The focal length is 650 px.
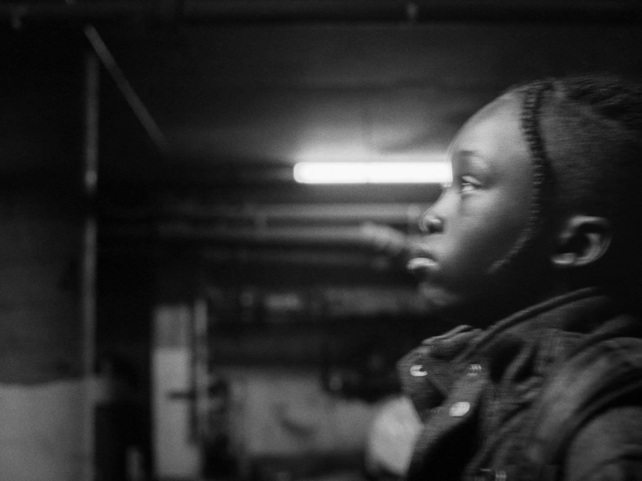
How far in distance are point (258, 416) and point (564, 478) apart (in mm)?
8692

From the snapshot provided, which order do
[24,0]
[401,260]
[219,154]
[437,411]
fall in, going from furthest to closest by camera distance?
[401,260], [219,154], [24,0], [437,411]

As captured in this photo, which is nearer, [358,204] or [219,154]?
[219,154]

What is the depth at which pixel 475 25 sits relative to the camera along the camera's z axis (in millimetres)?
3329

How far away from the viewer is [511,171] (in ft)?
4.15

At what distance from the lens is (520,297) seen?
4.18ft

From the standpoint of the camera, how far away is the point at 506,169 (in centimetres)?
127

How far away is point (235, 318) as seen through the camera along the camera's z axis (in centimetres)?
909

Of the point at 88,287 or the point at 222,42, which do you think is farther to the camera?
the point at 222,42

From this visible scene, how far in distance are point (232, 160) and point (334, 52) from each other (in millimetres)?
3231

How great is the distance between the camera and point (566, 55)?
1907 millimetres

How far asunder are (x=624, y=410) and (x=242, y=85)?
4.17 m

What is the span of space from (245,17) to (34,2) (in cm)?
95

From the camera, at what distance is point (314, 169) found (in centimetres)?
548

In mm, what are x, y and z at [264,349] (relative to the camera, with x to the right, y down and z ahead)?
(-829, 1595, 9454)

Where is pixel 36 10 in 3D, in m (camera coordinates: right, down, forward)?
(-1.27, -1.03, 2.89)

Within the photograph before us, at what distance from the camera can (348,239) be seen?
8.36 metres

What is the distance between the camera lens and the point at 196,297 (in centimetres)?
922

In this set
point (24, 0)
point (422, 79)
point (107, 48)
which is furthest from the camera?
point (422, 79)

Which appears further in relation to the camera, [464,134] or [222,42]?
[222,42]

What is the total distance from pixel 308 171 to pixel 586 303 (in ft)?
14.4

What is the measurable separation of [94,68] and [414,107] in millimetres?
2583

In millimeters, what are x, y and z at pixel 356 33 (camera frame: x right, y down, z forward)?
(217, -1264, 3945)
